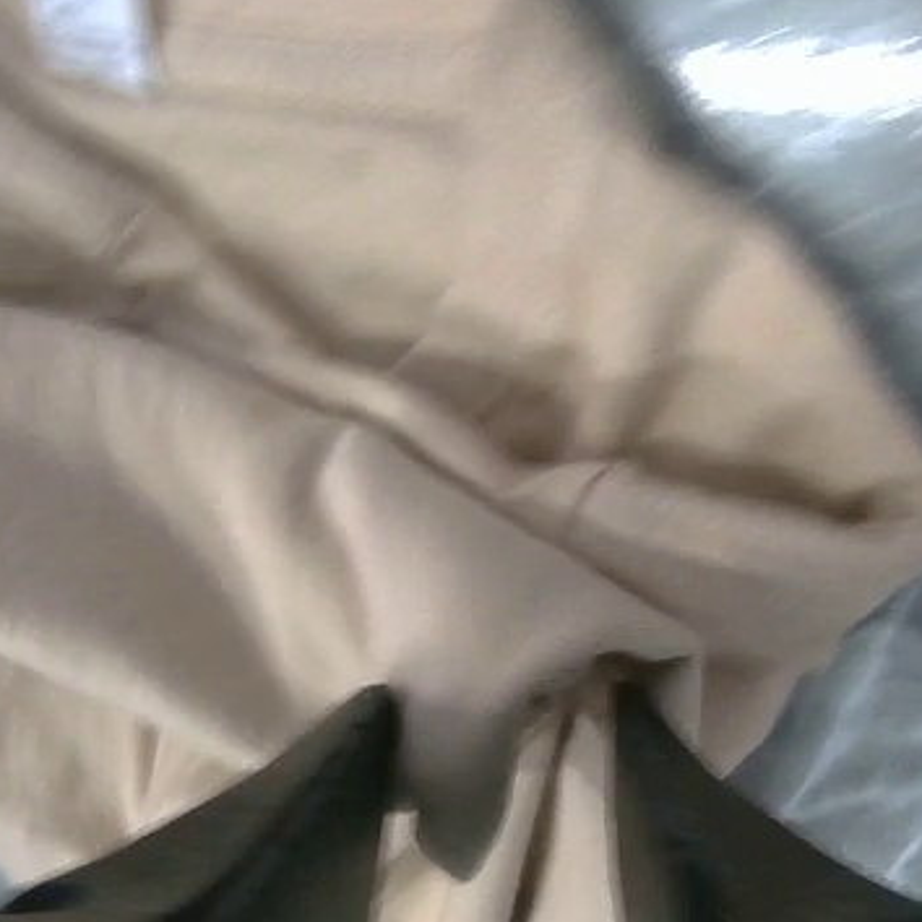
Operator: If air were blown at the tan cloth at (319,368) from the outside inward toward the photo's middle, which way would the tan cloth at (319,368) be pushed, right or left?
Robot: right
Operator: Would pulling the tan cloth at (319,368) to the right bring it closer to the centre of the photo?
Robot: yes
